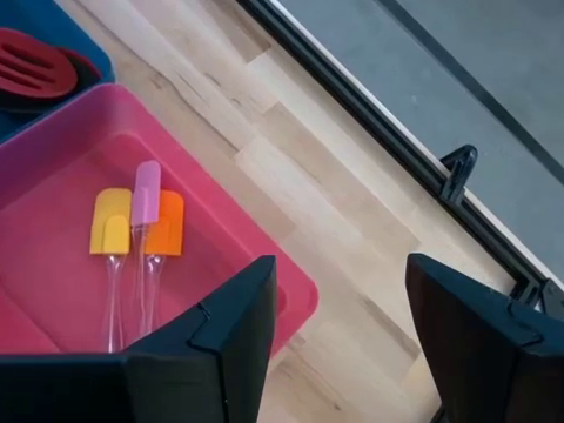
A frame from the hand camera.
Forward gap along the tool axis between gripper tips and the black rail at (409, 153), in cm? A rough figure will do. Approx. 33cm
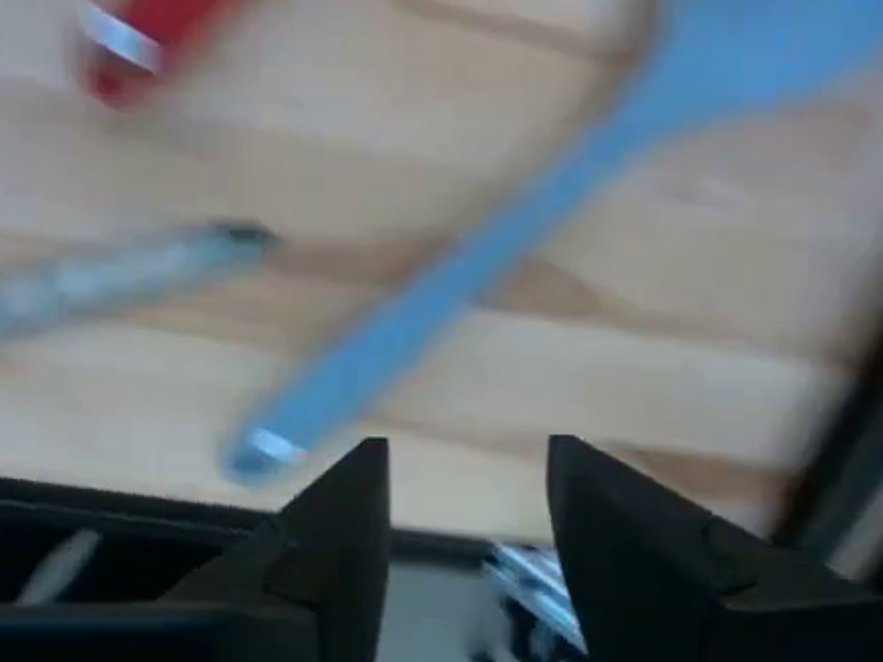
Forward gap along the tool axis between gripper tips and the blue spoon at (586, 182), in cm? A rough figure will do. Approx. 10cm
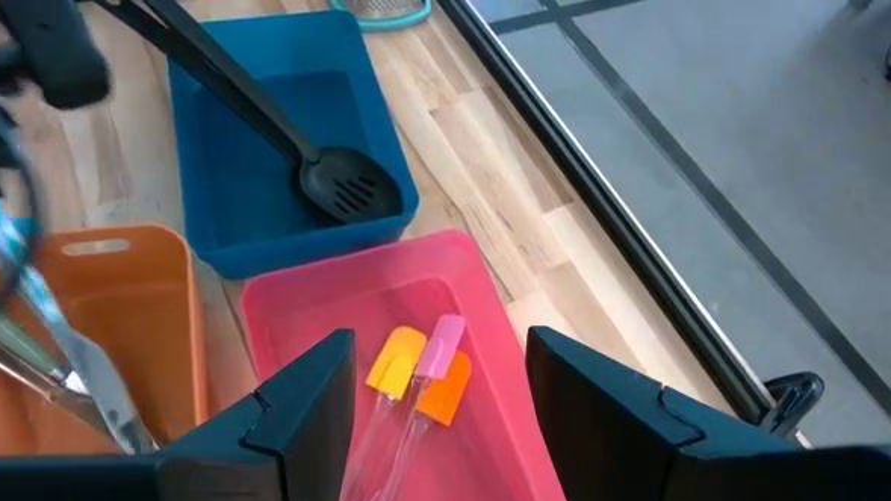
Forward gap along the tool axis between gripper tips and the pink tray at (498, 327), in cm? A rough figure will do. Approx. 25cm
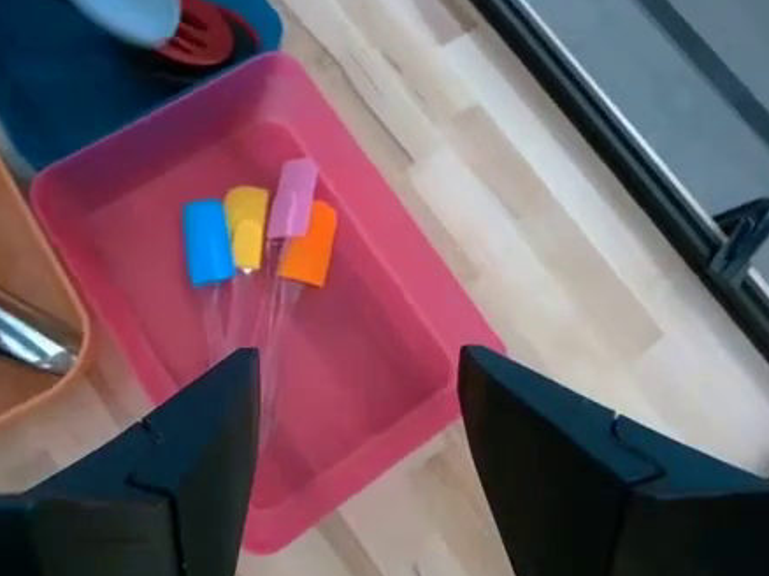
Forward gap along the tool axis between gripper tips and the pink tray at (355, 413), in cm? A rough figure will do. Approx. 23cm
